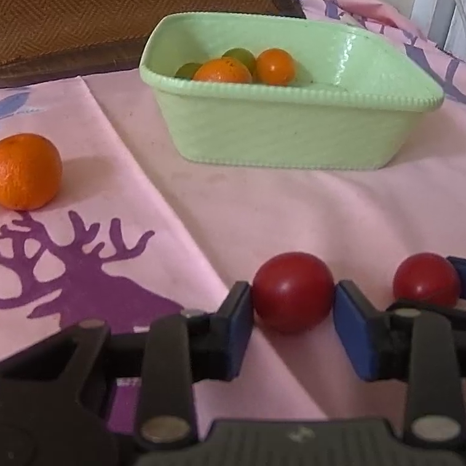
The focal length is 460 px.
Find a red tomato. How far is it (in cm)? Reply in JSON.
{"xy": [294, 285], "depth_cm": 14.1}
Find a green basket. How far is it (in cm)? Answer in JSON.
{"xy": [355, 99], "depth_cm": 22.2}
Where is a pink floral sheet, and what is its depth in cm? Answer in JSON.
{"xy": [147, 233], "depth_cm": 19.3}
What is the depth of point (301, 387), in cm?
14.0
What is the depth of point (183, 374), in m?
0.075
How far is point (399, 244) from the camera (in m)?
0.214
